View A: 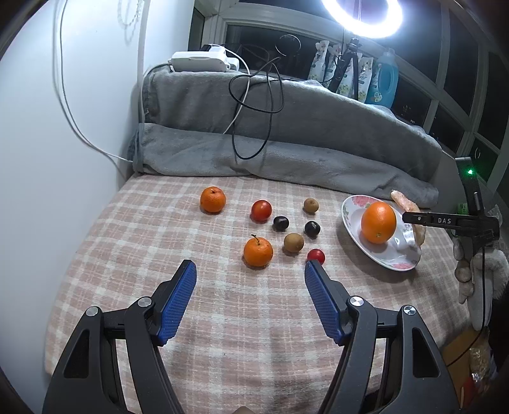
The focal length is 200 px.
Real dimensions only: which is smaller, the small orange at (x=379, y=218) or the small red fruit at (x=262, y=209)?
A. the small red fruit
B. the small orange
A
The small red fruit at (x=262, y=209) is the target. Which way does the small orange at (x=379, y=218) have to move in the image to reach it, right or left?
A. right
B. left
B
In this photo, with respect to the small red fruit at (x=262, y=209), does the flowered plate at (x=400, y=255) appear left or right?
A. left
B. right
B
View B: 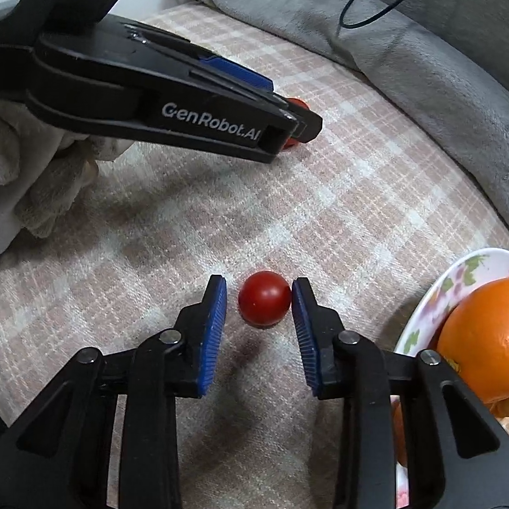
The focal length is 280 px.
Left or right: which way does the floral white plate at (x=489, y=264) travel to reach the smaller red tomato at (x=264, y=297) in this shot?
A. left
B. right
A
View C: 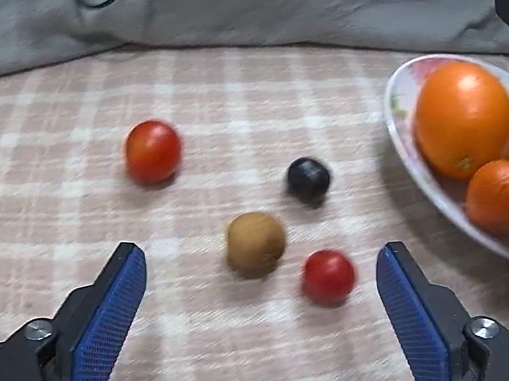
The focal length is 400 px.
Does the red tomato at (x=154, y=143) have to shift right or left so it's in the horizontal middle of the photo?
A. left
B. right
B
